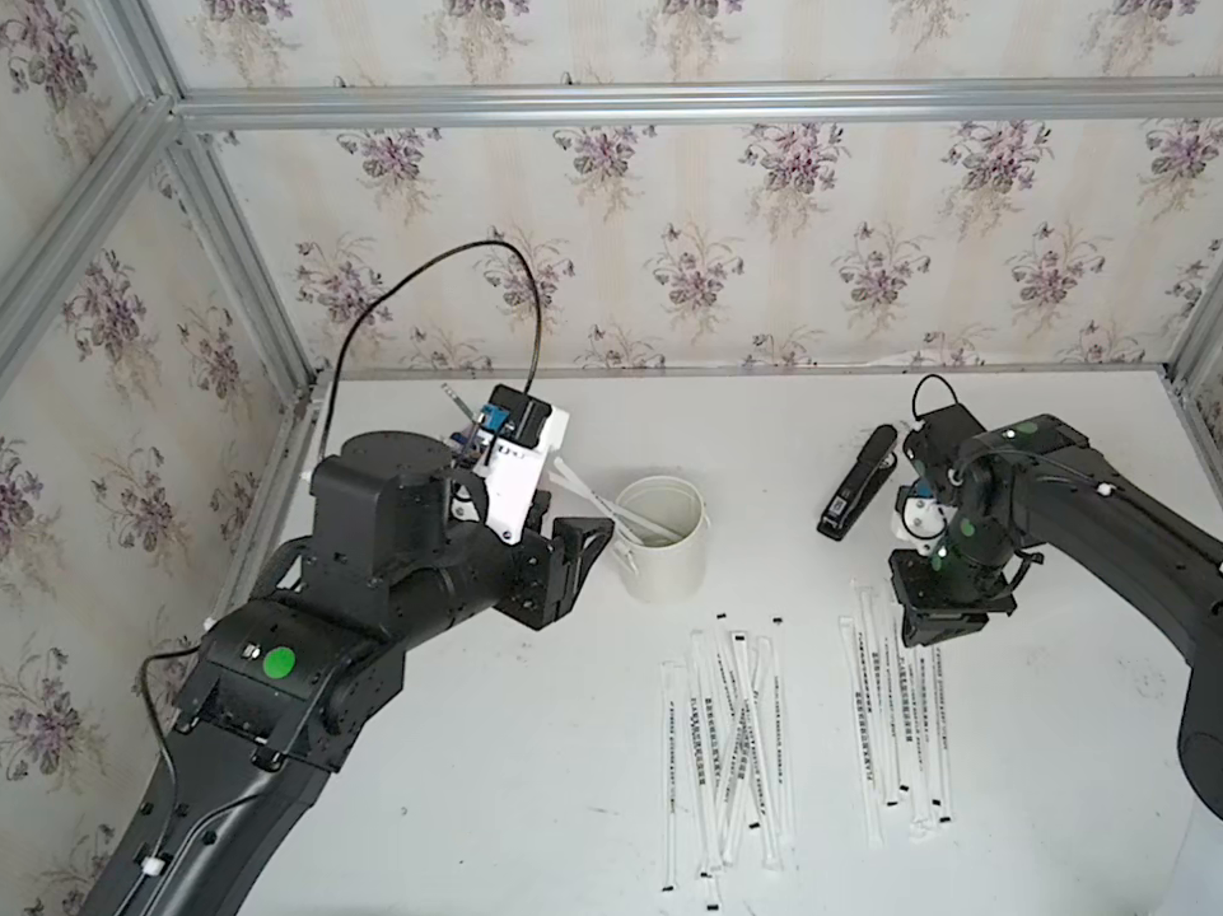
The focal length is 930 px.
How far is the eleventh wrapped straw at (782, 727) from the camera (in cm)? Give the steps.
Edge pixels: (774, 616), (790, 838)
Physical size ≈ 22.3 cm
Size in pixels = √((790 - 774)² + (838 - 616)²) = 223 px
Distance from the camera = focal length × physical size / size in pixels = 930 × 22.3 / 223 = 93.0 cm
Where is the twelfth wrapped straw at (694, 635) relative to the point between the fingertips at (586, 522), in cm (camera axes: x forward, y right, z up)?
30.5, 7.3, -14.1
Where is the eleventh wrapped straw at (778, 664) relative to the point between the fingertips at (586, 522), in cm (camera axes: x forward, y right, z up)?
27.6, 16.0, -16.5
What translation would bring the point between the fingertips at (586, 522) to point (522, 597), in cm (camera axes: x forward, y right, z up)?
-8.8, -2.9, -4.2
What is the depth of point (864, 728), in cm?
92.0
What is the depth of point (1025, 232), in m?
1.126
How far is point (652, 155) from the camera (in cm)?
103.9
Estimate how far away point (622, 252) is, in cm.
114.0
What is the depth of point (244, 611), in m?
0.466
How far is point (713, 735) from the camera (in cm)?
91.0
